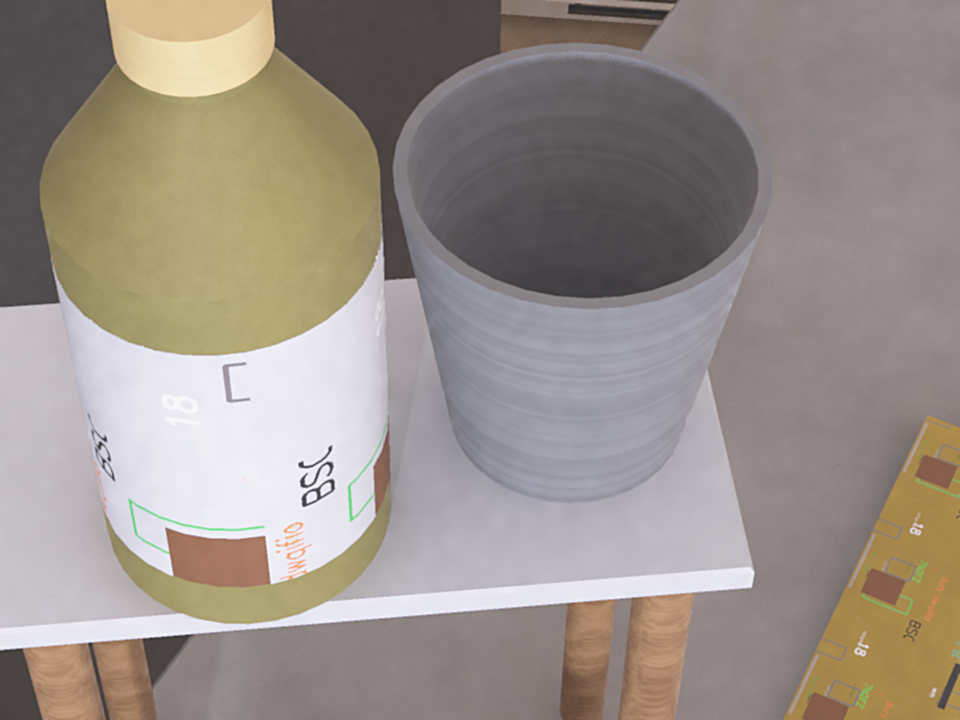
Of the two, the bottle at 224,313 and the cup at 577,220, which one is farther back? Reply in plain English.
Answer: The farther one is the cup.
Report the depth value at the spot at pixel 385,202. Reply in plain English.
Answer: 126.2cm from the camera.
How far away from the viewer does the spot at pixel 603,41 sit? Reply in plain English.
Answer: Approximately 227.9cm.
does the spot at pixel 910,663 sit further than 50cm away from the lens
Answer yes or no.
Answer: yes
